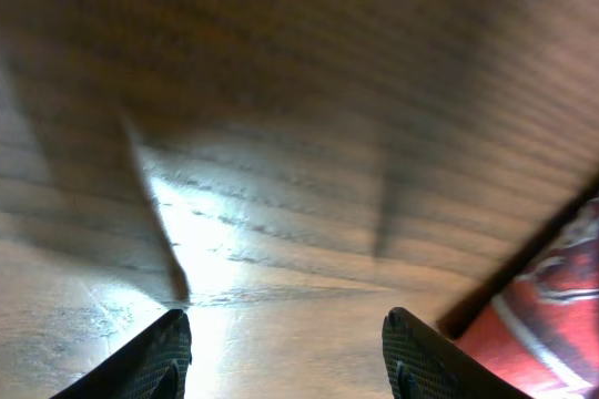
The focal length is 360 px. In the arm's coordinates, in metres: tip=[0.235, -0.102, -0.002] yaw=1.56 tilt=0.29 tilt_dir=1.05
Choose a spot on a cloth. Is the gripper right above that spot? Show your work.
Cloth: at (552, 337)
Where the gripper would land: (274, 294)
Gap right in the image ≈ 0.091 m
Gap up in the image ≈ -0.023 m
Image right, in the arm's axes = (cos(yaw), sin(yaw)) = (cos(1.56), sin(1.56)) = (0.011, 1.000)
Image up, in the arm's axes = (-sin(yaw), cos(yaw)) = (-1.000, 0.011)
Move = gap right · image right + gap up · image up = 0.091 · (0.011, 1.000) + (-0.023) · (-1.000, 0.011) = (0.024, 0.091) m
New position = tip + move = (0.235, -0.102) + (0.024, 0.091) = (0.259, -0.011) m
Distance to move = √(0.024² + 0.091²) = 0.094 m
Lined up (within 0.02 m)? 0.094 ≥ 0.02, so no
